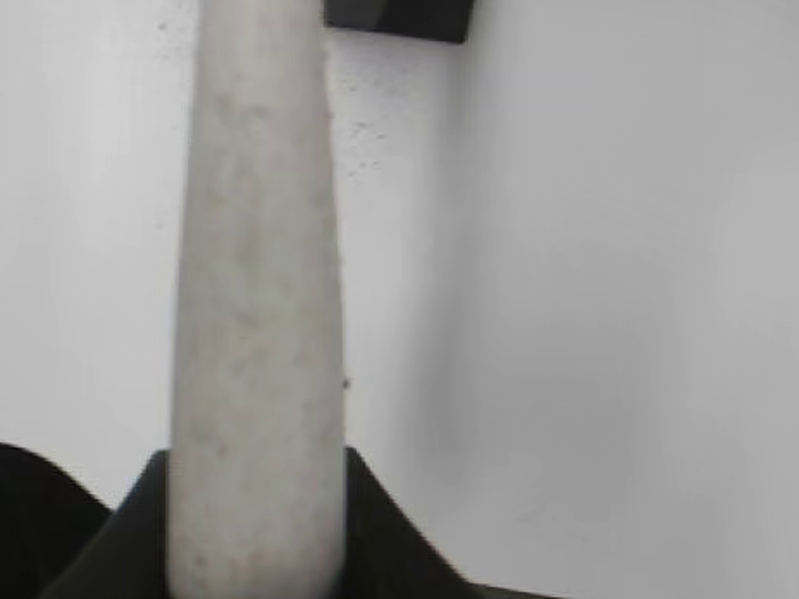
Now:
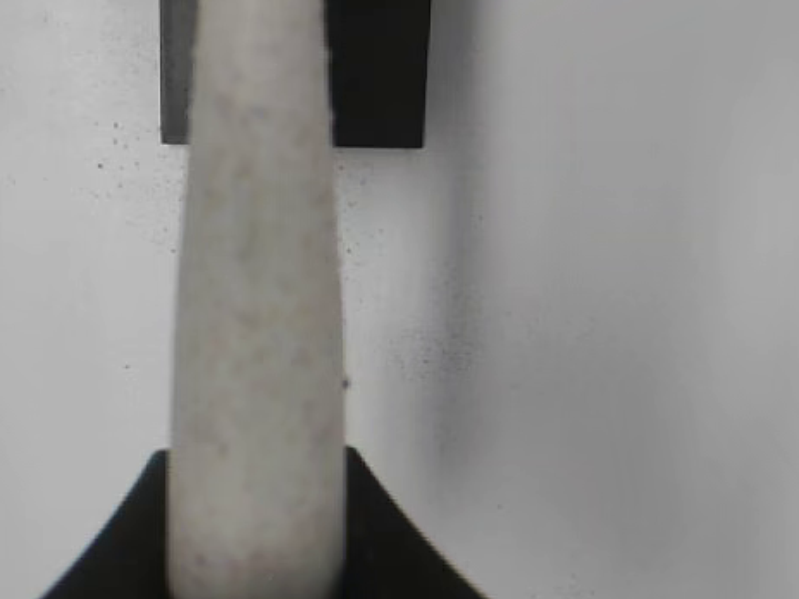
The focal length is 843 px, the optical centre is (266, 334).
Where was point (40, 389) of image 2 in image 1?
[73, 240]
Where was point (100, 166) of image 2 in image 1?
[157, 31]
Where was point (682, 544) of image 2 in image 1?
[648, 451]
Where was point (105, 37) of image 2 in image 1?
out of view
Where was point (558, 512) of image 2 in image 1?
[539, 409]
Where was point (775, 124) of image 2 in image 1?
[780, 64]
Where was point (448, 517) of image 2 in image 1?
[437, 403]
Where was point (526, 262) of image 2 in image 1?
[539, 168]
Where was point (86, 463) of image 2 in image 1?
[108, 316]
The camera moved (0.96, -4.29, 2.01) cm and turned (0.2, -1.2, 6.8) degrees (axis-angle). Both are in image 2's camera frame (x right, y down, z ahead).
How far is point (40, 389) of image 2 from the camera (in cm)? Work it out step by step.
Same point in image 1: (73, 240)
Lens distortion: small
Corrected for the turn = (73, 240) rotated by (-0.2, 1.2, -6.8) degrees = (82, 266)
Disparity in y = 266 - 389 = -123 px
Pixels from centre = 266 - 334 = -68 px
Depth = (focal length × move down - pixels from centre × move ahead) / disparity = (843 × (-4.29) - (-68) × 2.01) / (-123) = (-3616.47 - (-136.68)) / (-123) = -3479.79 / (-123) = 28.3 cm
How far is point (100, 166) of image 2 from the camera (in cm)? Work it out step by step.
Same point in image 1: (157, 31)
Lens distortion: small
Corrected for the turn = (157, 31) rotated by (-0.2, 1.2, -6.8) degrees = (140, 49)
Disparity in y = 49 - 166 = -117 px
Pixels from centre = 49 - 334 = -285 px
Depth = (focal length × move down - pixels from centre × move ahead) / disparity = (843 × (-4.29) - (-285) × 2.01) / (-117) = (-3616.47 - (-572.85)) / (-117) = -3043.62 / (-117) = 26.0 cm
